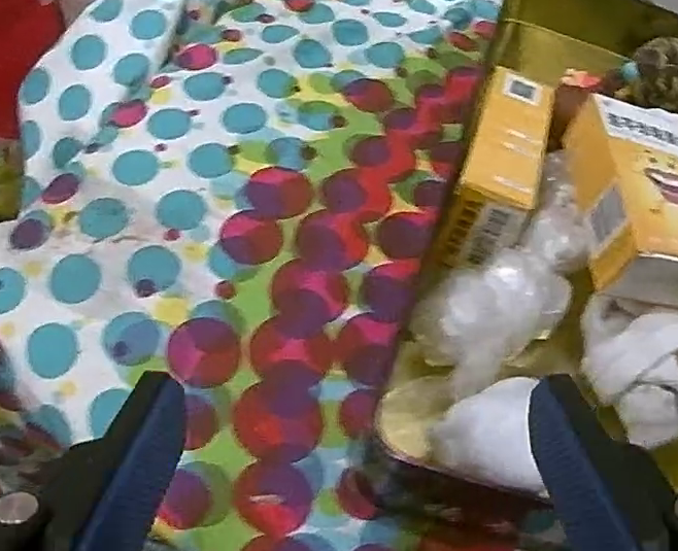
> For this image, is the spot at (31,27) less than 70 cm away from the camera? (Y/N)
Y
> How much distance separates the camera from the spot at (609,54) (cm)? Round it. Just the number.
39
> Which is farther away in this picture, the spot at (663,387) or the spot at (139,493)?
spot at (663,387)
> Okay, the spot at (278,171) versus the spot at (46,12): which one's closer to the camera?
spot at (278,171)
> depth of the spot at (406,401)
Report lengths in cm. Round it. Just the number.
23
